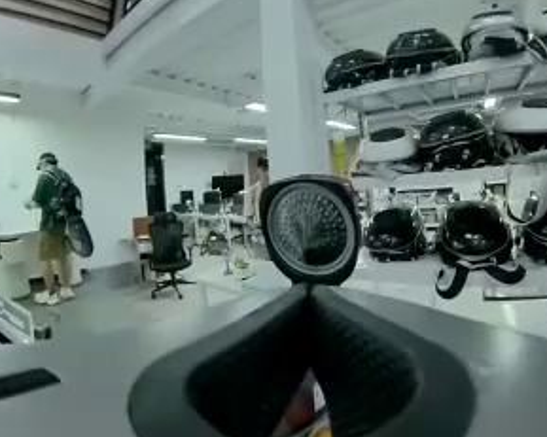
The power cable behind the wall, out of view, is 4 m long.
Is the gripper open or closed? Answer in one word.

Closed

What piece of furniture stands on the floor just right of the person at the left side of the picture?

A black office chair

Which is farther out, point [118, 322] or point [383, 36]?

That's point [118, 322].

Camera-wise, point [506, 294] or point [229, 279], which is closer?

Point [506, 294] is nearer.

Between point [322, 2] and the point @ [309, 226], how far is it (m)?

Around 2.18 meters, point to point.

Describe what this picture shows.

A wide-angle gripper camera view of a bright workshop or office, with a person wearing a backpack on the left, an office chair and desks further back, and shelves of black and white helmet-like devices on the right.

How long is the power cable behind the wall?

The power cable behind the wall is 4 m long.

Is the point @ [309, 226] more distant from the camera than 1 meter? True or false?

false

